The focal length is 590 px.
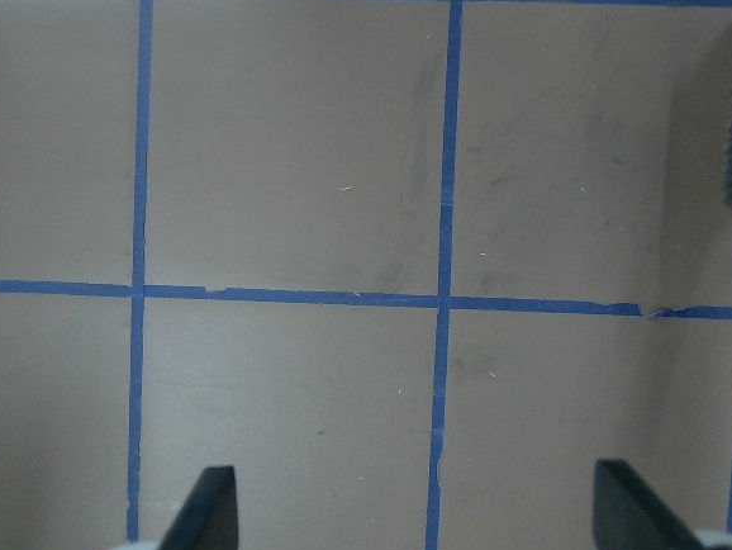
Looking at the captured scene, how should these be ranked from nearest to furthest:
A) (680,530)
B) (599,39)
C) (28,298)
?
(680,530) → (599,39) → (28,298)

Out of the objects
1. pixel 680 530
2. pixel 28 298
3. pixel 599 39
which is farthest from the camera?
pixel 28 298

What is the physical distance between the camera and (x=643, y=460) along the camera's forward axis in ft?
1.529

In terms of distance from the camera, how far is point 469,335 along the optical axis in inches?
18.30

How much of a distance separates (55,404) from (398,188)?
12.98 inches

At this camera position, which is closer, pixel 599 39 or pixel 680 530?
pixel 680 530

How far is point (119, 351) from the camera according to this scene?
476 mm

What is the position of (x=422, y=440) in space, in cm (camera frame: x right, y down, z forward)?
(4.5, 13.2, 47.2)

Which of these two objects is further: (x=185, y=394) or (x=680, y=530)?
(x=185, y=394)

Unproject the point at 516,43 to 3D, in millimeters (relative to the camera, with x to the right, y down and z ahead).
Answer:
(115, -178, 448)

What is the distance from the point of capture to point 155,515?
1.590 ft

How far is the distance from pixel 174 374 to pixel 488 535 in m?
0.284

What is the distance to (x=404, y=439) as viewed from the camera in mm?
472

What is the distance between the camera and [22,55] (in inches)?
18.23

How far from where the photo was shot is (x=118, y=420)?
1.576 feet

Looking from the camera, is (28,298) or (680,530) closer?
(680,530)

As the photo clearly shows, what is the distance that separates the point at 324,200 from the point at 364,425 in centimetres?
18.1

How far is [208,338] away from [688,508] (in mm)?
405

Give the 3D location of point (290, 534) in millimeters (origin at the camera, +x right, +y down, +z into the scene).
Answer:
(-61, 211, 481)

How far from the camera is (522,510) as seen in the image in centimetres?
47.3

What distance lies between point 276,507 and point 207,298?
0.587 feet

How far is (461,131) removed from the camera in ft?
1.490

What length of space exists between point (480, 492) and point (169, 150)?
1.208ft
